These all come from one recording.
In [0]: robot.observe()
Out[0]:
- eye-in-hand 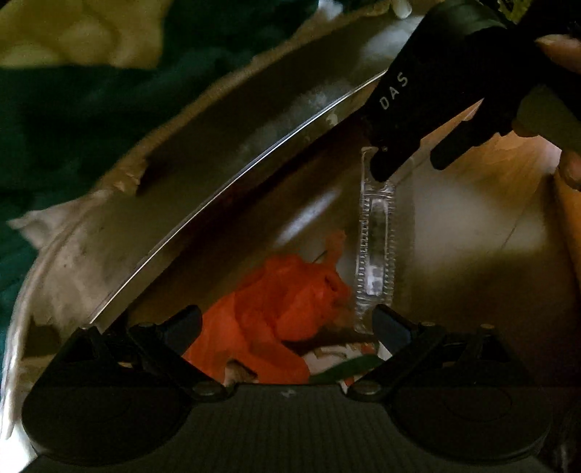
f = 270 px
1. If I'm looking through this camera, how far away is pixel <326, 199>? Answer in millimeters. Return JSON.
{"estimate_mm": 274}
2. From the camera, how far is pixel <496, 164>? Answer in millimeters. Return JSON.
{"estimate_mm": 266}
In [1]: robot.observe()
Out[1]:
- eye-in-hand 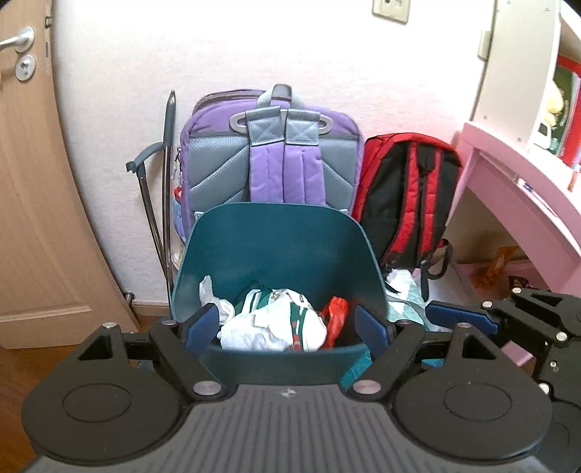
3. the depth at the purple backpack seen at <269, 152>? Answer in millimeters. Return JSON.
{"estimate_mm": 388}
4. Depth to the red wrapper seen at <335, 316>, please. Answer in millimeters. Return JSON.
{"estimate_mm": 371}
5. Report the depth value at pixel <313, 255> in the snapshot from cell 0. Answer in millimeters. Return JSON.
{"estimate_mm": 264}
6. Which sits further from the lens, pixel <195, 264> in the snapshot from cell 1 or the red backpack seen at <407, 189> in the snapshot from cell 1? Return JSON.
{"estimate": "red backpack seen at <407, 189> in the snapshot from cell 1"}
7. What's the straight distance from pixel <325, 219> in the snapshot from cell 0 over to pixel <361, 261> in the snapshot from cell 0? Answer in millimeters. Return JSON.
{"estimate_mm": 56}
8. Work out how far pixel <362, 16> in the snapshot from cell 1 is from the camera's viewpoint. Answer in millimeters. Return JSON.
{"estimate_mm": 390}
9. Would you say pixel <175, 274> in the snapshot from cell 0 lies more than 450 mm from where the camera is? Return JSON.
{"estimate": false}
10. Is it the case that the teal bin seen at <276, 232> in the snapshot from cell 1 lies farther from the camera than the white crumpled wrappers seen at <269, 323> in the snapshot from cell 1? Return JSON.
{"estimate": true}
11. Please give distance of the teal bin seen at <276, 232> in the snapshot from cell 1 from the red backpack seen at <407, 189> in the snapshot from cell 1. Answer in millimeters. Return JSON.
{"estimate_mm": 342}
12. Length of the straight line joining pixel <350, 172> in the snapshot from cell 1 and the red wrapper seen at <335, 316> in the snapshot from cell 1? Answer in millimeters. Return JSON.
{"estimate_mm": 241}
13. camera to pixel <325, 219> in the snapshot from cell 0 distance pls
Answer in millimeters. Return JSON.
{"estimate_mm": 270}
